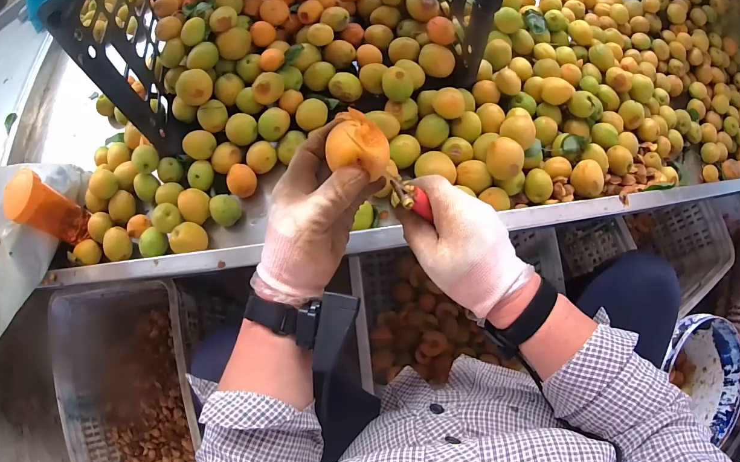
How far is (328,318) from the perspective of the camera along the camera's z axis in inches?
11.97

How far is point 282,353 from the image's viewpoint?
0.30 m

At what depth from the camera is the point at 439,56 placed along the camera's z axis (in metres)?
0.48

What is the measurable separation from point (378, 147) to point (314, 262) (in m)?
0.11

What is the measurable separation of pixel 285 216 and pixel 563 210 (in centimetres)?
34.3

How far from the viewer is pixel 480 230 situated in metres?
0.29

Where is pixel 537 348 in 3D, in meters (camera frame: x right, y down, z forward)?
(0.143, 0.101, 0.285)

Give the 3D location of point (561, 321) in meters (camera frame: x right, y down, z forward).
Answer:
(0.160, 0.077, 0.276)

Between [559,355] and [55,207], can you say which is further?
[55,207]

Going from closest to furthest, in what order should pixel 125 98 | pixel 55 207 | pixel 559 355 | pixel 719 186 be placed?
pixel 559 355 → pixel 125 98 → pixel 55 207 → pixel 719 186

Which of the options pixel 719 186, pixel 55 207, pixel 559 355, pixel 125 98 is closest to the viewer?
pixel 559 355

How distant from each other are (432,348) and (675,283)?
488mm

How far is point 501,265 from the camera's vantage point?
0.947ft

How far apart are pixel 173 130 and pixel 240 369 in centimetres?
36.7

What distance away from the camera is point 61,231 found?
16.59 inches

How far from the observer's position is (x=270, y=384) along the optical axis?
0.30 m

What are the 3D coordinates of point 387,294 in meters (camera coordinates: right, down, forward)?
(0.039, 0.141, 0.823)

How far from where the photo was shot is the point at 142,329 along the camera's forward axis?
737 millimetres

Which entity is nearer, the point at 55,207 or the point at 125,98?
the point at 125,98

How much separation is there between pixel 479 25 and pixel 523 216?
0.811 ft

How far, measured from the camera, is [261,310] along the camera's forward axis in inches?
12.00

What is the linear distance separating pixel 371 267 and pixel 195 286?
38.1cm
